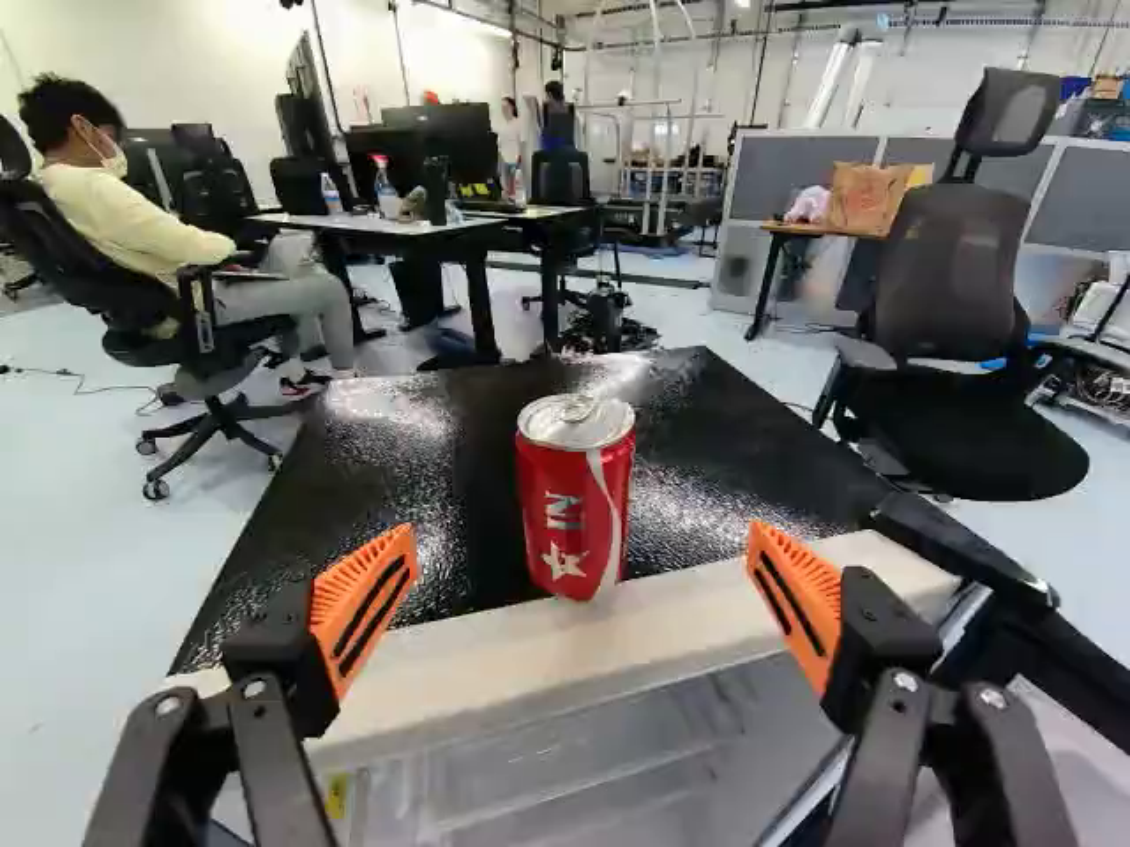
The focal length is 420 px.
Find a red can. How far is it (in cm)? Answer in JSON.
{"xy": [574, 440], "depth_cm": 18.1}
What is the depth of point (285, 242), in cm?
161.9
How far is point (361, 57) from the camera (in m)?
5.19
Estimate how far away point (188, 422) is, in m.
1.71
